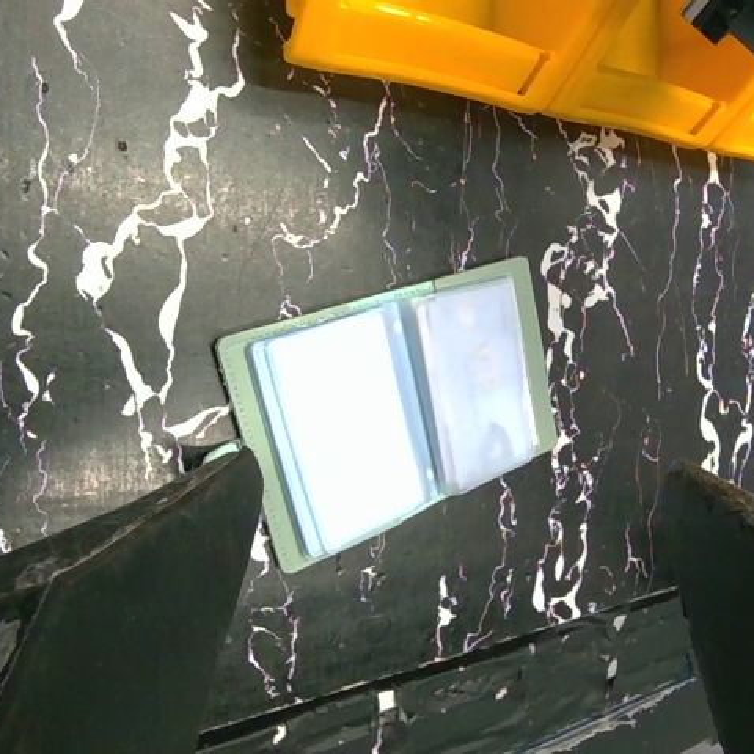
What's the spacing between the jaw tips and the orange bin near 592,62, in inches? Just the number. 8.6
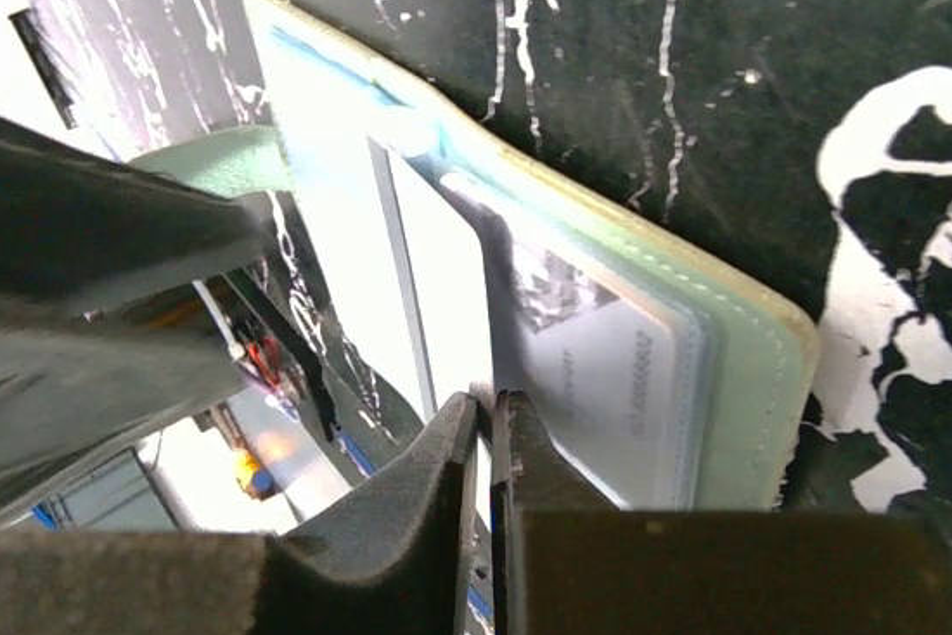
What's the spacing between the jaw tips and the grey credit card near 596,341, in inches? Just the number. 1.4
